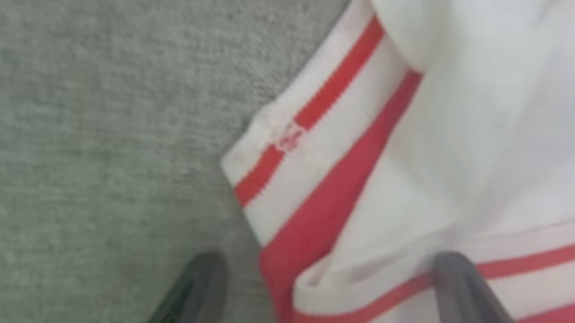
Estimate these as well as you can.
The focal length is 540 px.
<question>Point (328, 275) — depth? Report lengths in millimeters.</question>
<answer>approximately 94 millimetres</answer>
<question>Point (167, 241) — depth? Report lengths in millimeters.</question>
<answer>approximately 94 millimetres</answer>
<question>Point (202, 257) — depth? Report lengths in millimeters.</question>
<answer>approximately 94 millimetres</answer>
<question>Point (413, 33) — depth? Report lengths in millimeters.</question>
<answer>approximately 94 millimetres</answer>
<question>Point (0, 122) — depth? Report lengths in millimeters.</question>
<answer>approximately 88 millimetres</answer>
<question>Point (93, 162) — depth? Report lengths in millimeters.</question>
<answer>approximately 90 millimetres</answer>
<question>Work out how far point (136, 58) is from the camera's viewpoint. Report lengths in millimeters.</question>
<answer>approximately 91 millimetres</answer>
